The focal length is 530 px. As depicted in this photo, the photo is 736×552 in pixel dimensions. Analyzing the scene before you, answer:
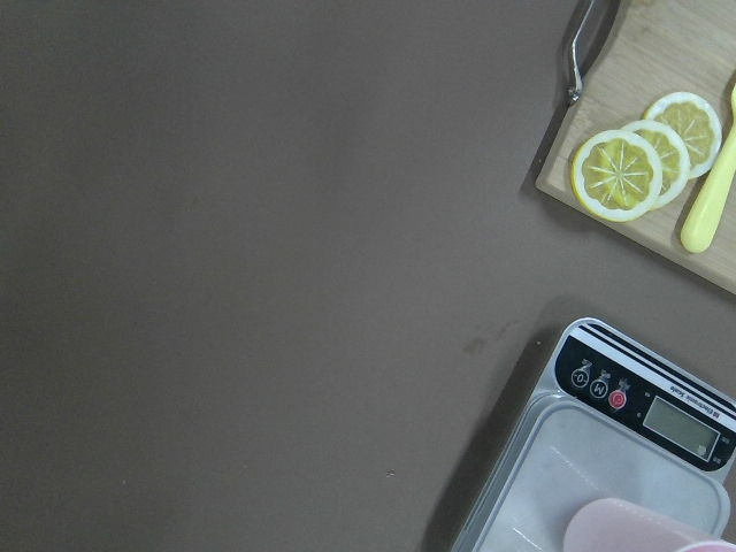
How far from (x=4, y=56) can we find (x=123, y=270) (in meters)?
0.144

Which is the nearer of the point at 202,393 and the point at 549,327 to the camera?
the point at 202,393

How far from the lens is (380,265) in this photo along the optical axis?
344mm

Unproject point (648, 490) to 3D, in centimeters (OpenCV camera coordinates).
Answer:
(17.2, 13.0, 32.9)

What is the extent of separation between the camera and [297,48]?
0.338 metres

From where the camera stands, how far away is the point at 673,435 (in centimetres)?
34.9

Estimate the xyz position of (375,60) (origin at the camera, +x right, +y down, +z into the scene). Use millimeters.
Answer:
(4, -141, 345)

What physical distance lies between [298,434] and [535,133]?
0.251 metres

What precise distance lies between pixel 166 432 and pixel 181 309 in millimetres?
75

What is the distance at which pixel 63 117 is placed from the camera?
318 mm

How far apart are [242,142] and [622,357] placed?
27.8 cm

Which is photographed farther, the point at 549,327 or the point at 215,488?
the point at 549,327

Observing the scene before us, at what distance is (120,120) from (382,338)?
8.23 inches

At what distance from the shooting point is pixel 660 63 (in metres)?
0.358

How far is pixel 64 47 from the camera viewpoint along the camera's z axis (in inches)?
12.55

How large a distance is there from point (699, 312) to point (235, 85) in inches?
13.80

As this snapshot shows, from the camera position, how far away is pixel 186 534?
0.324 meters

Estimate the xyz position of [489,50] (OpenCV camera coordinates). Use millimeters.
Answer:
(80, -153, 356)

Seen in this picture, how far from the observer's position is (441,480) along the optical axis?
347mm

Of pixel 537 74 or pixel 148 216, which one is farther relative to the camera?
pixel 537 74

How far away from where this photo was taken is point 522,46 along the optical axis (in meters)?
0.360
